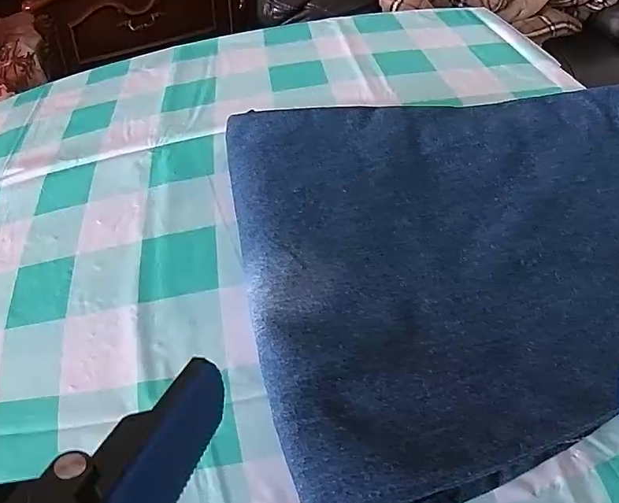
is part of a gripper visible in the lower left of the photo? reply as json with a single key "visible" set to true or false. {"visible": true}
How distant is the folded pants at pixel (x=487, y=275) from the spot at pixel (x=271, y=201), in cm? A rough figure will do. 14
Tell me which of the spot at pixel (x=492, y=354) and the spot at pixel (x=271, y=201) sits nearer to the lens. spot at pixel (x=492, y=354)
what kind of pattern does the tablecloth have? it has a checked pattern in green and white.
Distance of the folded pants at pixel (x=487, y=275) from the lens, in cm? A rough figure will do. 25
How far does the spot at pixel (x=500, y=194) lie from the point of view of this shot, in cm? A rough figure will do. 29
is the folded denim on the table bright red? no, it's dark blue
